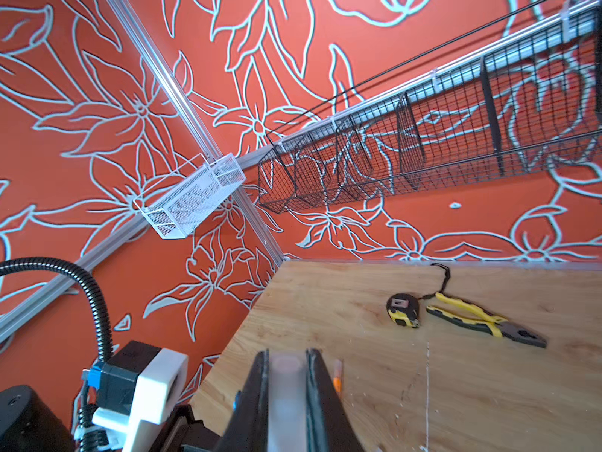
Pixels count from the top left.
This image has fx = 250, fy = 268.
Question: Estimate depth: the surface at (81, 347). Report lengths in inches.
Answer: 21.8

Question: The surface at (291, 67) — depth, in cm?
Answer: 54.0

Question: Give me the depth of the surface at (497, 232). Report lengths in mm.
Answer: 553

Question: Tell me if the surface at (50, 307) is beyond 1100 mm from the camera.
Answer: no

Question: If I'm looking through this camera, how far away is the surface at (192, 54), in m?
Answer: 0.639

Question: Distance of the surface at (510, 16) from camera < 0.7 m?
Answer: yes

